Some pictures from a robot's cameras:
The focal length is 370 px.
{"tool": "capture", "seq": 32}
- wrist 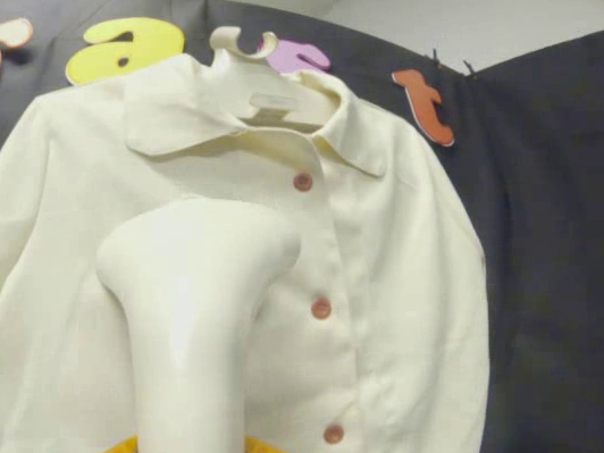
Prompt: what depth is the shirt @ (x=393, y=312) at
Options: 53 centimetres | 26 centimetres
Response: 26 centimetres

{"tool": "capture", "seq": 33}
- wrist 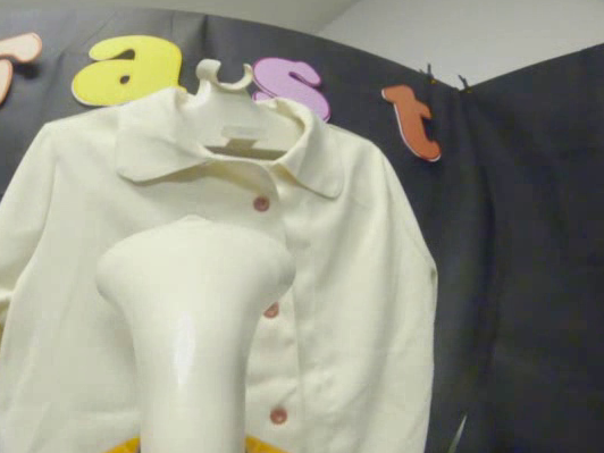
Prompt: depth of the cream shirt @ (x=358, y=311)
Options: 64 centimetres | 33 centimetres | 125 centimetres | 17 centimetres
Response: 33 centimetres

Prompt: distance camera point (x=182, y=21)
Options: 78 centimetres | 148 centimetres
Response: 78 centimetres

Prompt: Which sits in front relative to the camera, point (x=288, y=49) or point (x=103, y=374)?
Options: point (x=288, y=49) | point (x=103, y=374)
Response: point (x=103, y=374)

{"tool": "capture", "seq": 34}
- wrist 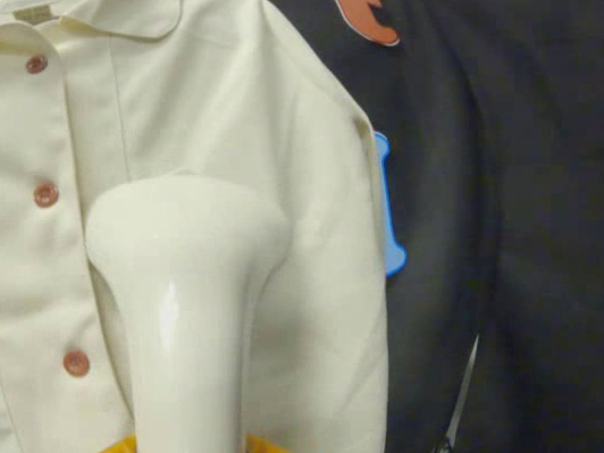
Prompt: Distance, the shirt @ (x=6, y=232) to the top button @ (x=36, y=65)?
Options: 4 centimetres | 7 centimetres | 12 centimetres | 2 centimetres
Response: 12 centimetres

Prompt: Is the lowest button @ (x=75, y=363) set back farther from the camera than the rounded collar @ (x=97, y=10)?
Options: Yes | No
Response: No

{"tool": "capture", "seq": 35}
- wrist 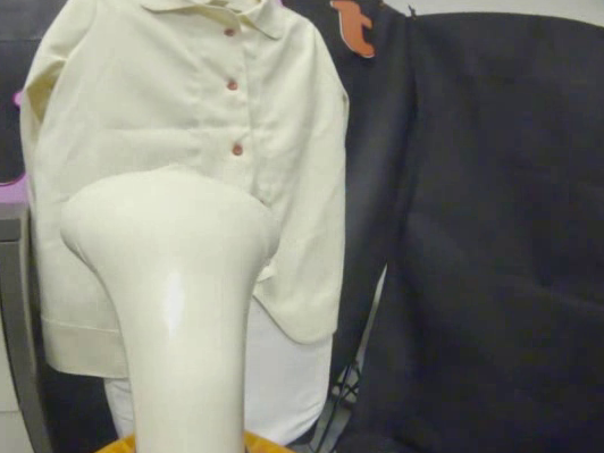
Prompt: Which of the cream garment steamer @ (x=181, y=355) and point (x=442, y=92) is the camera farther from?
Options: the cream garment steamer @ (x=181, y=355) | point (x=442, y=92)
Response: point (x=442, y=92)

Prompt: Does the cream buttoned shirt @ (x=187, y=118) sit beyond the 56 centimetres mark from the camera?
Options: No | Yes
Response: No

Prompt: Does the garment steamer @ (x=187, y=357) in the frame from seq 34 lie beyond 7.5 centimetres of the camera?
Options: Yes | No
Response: Yes

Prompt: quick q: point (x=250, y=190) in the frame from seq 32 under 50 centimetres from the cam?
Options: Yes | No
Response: Yes

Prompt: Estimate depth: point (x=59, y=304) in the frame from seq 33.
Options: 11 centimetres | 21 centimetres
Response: 21 centimetres

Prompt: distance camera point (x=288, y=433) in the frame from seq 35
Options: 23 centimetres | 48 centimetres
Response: 48 centimetres

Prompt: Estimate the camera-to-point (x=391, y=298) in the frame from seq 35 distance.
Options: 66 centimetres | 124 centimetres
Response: 124 centimetres

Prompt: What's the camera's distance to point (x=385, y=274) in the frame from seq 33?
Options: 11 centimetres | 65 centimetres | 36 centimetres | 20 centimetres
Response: 36 centimetres

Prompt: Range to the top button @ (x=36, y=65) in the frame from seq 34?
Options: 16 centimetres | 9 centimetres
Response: 16 centimetres

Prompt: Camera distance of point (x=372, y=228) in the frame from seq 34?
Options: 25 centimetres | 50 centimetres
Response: 25 centimetres

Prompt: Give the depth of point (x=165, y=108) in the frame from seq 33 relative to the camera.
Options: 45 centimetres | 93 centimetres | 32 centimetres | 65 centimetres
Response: 32 centimetres

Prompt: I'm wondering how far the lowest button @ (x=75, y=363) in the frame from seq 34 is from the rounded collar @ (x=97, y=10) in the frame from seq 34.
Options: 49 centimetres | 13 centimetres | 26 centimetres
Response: 26 centimetres

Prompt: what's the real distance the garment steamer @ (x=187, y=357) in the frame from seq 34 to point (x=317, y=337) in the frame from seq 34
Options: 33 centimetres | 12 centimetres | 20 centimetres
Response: 12 centimetres

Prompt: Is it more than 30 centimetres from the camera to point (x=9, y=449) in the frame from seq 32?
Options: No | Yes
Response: No

